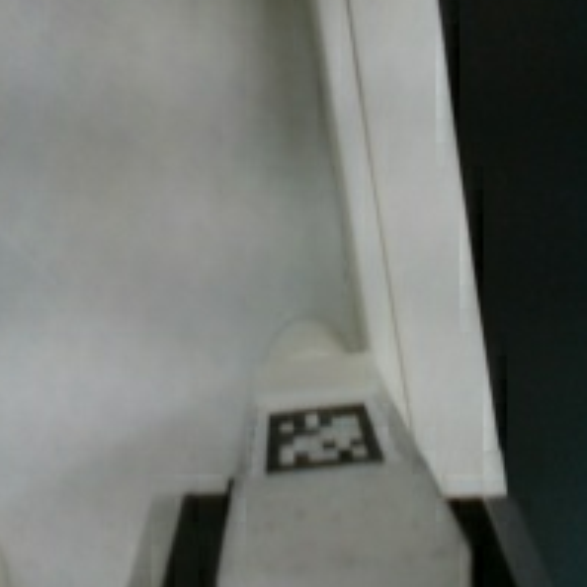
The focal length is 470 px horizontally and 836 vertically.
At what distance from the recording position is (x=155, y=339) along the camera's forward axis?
0.145 m

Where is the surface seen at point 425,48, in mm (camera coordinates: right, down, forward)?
(32, -33, 112)

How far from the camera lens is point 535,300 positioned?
14.6 cm

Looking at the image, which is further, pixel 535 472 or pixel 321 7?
pixel 535 472

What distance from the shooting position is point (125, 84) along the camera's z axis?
13.9cm

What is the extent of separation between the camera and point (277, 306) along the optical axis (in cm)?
14.4

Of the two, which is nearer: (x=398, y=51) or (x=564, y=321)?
(x=398, y=51)

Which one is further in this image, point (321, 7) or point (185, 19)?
point (185, 19)

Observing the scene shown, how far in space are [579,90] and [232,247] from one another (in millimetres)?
108

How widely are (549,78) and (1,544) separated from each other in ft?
0.621

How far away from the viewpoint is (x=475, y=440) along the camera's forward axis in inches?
4.74

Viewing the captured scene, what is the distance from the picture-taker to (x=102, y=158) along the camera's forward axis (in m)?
0.141

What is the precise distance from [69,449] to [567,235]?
15.9cm

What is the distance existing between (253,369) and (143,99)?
0.184ft

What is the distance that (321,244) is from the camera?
0.142 m

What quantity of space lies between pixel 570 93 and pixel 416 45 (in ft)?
0.201

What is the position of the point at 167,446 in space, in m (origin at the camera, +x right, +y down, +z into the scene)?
(-0.040, 0.027, 0.148)

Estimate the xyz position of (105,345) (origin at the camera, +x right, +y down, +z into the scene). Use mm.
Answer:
(-58, 9, 146)

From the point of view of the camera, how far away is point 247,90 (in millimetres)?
139

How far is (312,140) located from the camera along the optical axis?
14.0cm

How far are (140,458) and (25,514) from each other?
3.8 centimetres
